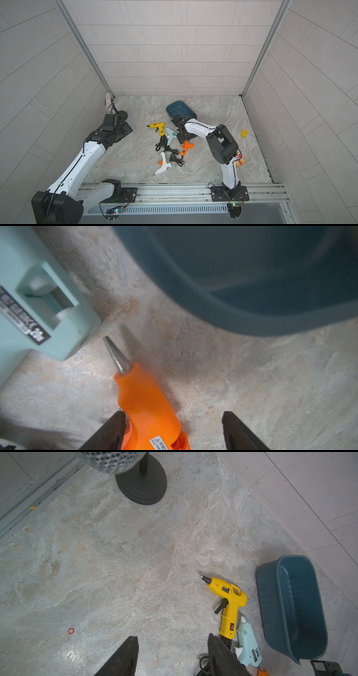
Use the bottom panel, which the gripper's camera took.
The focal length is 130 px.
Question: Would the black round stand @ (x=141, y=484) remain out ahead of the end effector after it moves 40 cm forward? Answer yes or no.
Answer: no

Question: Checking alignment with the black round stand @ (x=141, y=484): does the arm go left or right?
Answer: left

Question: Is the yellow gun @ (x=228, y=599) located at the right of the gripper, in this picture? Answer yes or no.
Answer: yes

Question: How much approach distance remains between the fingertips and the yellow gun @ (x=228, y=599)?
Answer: approx. 172 mm

